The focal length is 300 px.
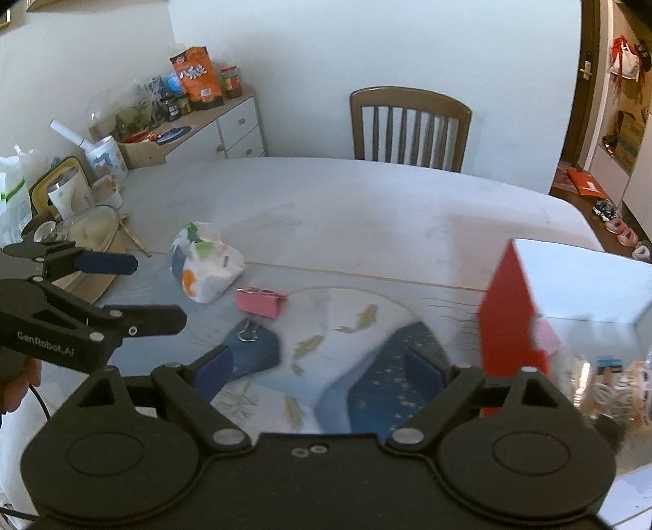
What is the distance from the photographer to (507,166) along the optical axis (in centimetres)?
102.8

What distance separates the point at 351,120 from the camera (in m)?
1.085

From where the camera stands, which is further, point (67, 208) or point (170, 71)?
point (170, 71)

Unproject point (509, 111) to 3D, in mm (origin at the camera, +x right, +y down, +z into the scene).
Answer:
(731, -639, 864)

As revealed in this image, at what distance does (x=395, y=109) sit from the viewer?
1016mm

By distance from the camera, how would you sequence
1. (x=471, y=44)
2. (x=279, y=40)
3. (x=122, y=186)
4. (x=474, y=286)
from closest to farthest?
(x=474, y=286) < (x=122, y=186) < (x=471, y=44) < (x=279, y=40)

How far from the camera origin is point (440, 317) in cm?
31.6

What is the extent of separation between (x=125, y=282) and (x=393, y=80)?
1078 mm

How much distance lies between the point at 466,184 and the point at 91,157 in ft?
2.938

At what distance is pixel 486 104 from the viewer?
0.880 metres

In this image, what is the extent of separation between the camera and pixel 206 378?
0.099 metres

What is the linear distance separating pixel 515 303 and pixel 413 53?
104.4cm

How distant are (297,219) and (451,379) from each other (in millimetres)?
397

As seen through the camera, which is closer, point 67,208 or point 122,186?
point 67,208

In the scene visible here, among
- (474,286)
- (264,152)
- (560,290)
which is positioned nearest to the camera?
(560,290)

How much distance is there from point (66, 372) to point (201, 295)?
0.242m

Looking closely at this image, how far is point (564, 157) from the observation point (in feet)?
6.770

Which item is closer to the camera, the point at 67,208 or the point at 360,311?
the point at 360,311

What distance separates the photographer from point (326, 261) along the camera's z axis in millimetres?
390

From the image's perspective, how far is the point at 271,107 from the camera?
1136 millimetres

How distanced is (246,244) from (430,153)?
3.105ft

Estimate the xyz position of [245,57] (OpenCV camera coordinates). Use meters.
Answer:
(-0.299, -0.902, 0.974)

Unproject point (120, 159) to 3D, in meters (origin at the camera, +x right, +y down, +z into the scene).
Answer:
(-0.552, -0.330, 0.662)
